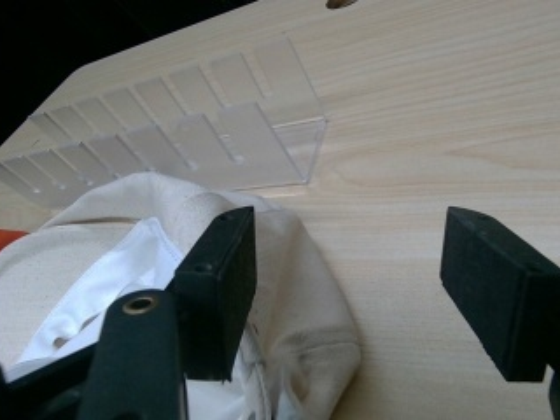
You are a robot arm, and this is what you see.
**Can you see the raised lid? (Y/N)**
N

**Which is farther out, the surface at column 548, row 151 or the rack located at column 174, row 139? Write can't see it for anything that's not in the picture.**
the rack located at column 174, row 139

